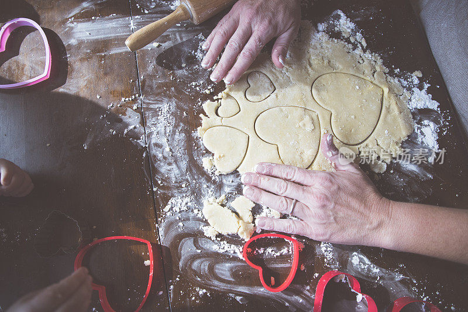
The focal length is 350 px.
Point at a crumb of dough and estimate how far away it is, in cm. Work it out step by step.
Position in the image: (224, 220)
Edges: (203, 207), (251, 235)
Size in the image = √((251 − 203)² + (235 − 207)²) = 56 px
Actual size ≈ 6.4 cm
Distance = focal length × actual size ÷ size in the image = 350 × 6.4 ÷ 56 = 40.0 cm
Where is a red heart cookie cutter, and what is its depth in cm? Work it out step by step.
Position in the image: (351, 284)
Edges: (317, 287), (372, 299)
Size in the image = √((372 − 317)² + (299 − 287)²) = 56 px
Actual size ≈ 6.3 cm
Distance = focal length × actual size ÷ size in the image = 350 × 6.3 ÷ 56 = 39.4 cm
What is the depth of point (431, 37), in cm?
46.7
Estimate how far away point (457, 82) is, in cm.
44.2
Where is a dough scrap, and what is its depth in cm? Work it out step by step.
Position in the image: (316, 95)
Edges: (198, 130), (402, 89)
Size in the image = √((402 − 198)² + (130 − 89)²) = 208 px
Actual size ≈ 25.9 cm
Distance = focal length × actual size ÷ size in the image = 350 × 25.9 ÷ 208 = 43.6 cm
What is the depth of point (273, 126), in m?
0.421
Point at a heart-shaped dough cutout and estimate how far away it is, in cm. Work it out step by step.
Position in the image: (349, 105)
Edges: (326, 74), (370, 134)
Size in the image = √((370 − 326)² + (134 − 74)²) = 74 px
Actual size ≈ 9.3 cm
Distance = focal length × actual size ÷ size in the image = 350 × 9.3 ÷ 74 = 44.0 cm
